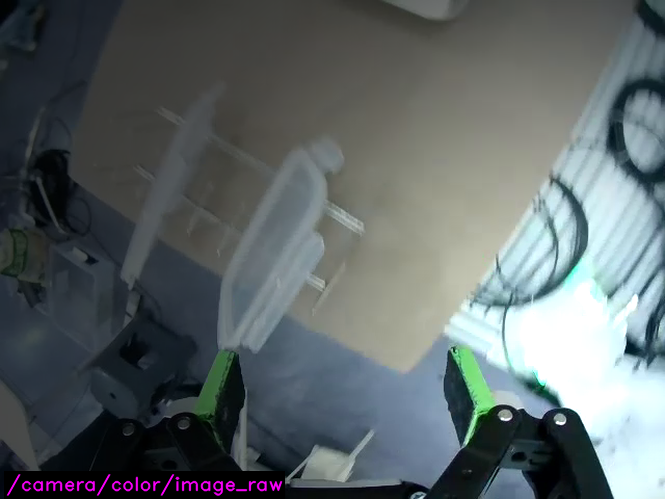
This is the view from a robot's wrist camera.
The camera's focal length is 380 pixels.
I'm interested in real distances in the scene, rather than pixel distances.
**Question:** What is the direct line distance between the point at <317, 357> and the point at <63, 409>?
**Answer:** About 2.26 m.

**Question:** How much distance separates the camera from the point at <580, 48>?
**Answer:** About 0.31 m.

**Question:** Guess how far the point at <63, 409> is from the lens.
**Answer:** About 2.20 m.

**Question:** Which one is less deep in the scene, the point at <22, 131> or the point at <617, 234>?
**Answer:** The point at <617, 234>.

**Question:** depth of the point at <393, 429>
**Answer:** About 1.63 m.

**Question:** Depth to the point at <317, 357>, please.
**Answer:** About 1.57 m.

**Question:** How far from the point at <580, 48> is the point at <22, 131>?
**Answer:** About 2.41 m.

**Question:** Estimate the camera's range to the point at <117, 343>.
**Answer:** About 1.50 m.

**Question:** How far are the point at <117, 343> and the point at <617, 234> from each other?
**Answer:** About 1.83 m.

